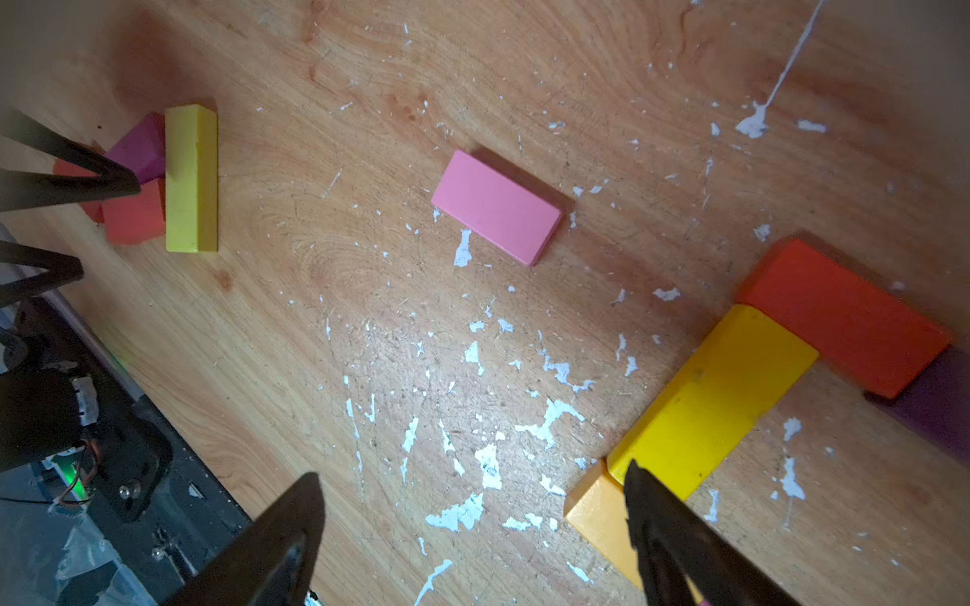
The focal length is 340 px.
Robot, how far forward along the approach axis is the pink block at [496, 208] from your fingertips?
10.2 cm
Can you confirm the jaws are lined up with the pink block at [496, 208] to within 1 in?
Nope
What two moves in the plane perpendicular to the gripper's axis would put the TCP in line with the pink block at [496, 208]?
Right 0.9 cm, up 5.0 cm
